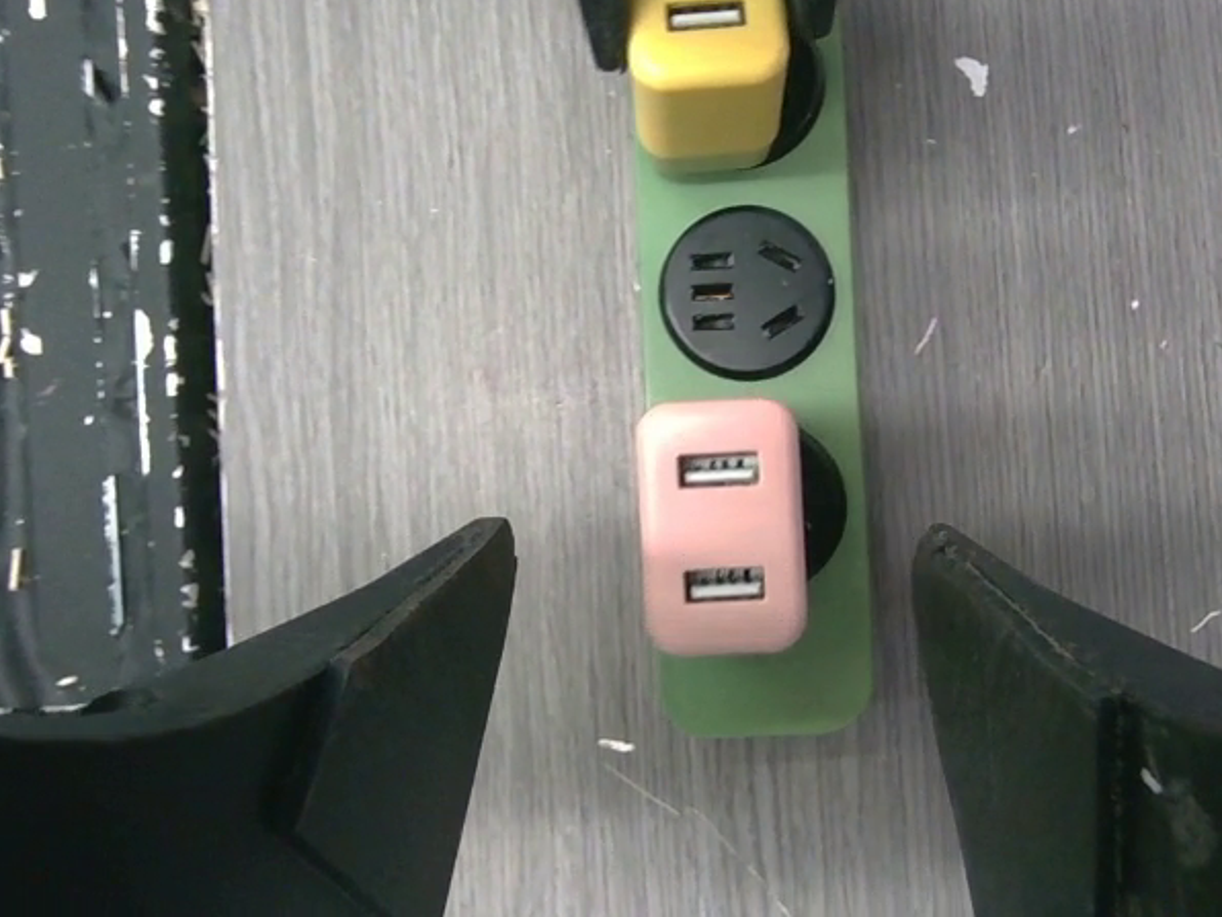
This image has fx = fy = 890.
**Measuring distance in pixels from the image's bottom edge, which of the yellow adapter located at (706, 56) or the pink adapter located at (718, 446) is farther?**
The yellow adapter

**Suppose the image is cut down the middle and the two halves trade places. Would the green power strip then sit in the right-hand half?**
No

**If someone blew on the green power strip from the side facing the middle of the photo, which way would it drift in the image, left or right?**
Right

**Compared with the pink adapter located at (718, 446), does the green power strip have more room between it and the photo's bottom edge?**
No

